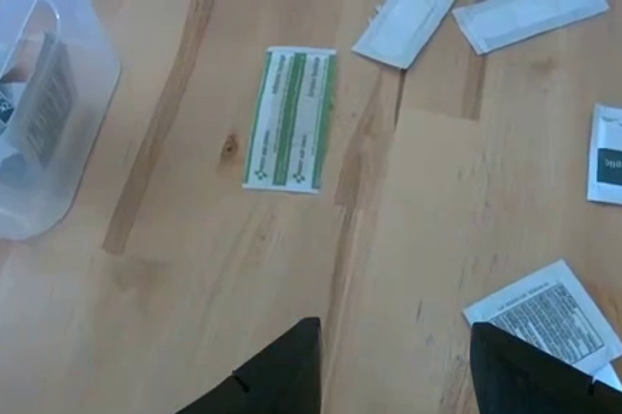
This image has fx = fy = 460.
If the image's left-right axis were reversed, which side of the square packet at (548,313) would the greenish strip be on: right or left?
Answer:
right
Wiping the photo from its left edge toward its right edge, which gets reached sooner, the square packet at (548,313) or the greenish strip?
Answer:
the greenish strip
